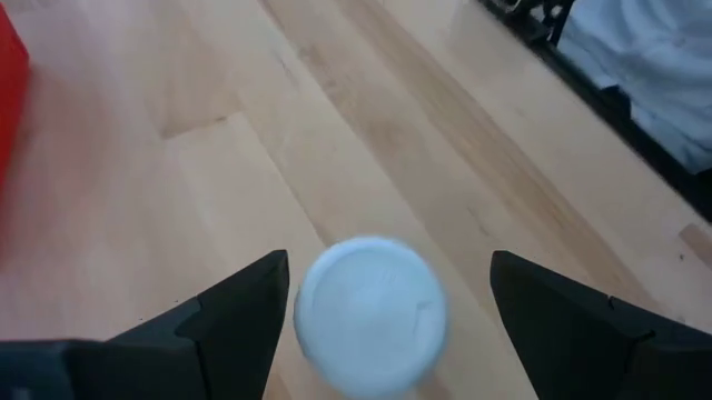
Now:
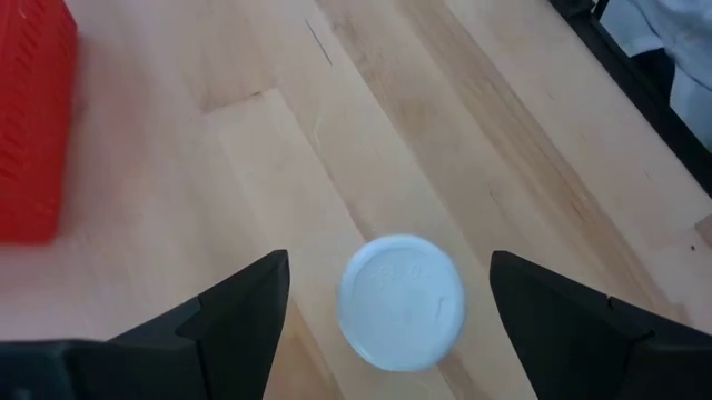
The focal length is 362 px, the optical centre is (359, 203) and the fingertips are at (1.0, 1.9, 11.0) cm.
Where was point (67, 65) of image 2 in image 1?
[13, 92]
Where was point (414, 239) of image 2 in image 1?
[387, 243]
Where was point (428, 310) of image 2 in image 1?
[407, 318]
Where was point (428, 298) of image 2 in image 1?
[406, 304]
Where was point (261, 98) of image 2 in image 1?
[226, 122]
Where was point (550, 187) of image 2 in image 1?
[528, 199]
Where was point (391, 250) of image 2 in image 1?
[359, 250]
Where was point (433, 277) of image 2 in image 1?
[410, 280]
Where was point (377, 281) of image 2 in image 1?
[345, 285]
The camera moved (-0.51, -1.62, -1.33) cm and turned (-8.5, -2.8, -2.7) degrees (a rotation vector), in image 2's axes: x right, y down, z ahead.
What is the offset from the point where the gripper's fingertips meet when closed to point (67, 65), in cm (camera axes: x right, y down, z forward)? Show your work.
Match in image 1: (13, 92)
Lens distortion: small
Corrected for the turn = (13, 92) rotated by (8.5, 2.8, 2.7) degrees = (33, 20)
Parallax in y = 20 − 65 = -45 px
Pixels from centre = 20 − 203 = -183 px
Depth = (focal length × move down − pixels from centre × move ahead) ÷ parallax = (362 × (-1.62) − (-183) × (-1.33)) ÷ (-45) = (-586.44 − 243.39) ÷ (-45) = -829.83 ÷ (-45) = 18.4 cm
Right of the camera ≈ -15.1 cm
Down from the camera ≈ -7.2 cm
From the fingertips = (right, down, depth) − fingertips = (-15.1, -7.2, 18.4) − (1.0, 1.9, 11.0) = (-16.1, -9.1, 7.4) cm
Would closing now pinch that exact spot? no
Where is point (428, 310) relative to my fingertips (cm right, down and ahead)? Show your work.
Match in image 1: (407, 318)
Lens distortion: small
Corrected for the turn = (407, 318) rotated by (8.5, 2.8, 2.7) degrees = (419, 264)
Parallax in y = 264 − 310 = -46 px
Pixels from centre = 264 − 203 = 61 px
Depth = (focal length × move down − pixels from centre × move ahead) ÷ parallax = (362 × (-1.62) − 61 × (-1.33)) ÷ (-46) = (-586.44 − (-81.13)) ÷ (-46) = -505.31 ÷ (-46) = 11.0 cm
Right of the camera = (x − centre x) × depth ÷ focal length = (428 − 359) × 11.0 ÷ 362 = 2.1 cm
Down from the camera = (y − centre y) × depth ÷ focal length = (310 − 203) × 11.0 ÷ 362 = 3.3 cm
From the fingertips = (right, down, depth) − fingertips = (2.1, 3.3, 11.0) − (1.0, 1.9, 11.0) = (1.1, 1.4, 0.0) cm
Would closing now pinch that exact spot? maybe
